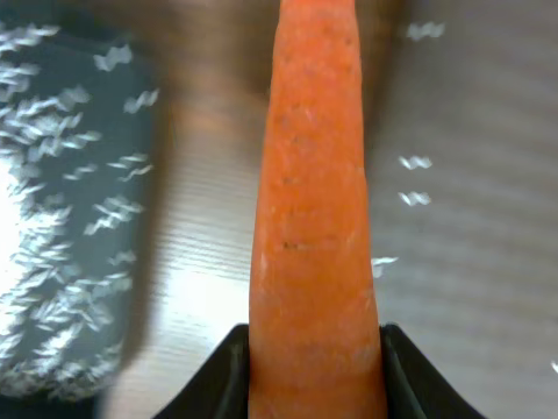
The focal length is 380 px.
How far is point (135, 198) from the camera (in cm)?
17.0
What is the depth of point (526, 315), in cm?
21.3
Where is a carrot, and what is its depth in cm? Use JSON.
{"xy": [315, 354], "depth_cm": 6.8}
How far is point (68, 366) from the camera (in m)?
0.182
